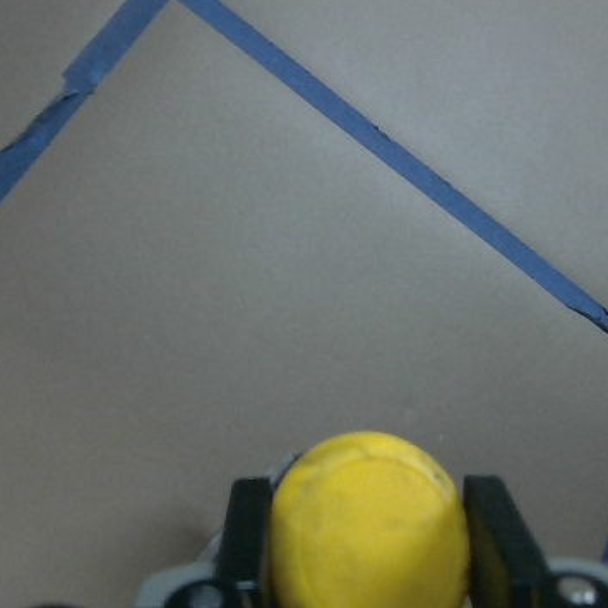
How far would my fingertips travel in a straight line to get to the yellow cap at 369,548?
0.018 meters
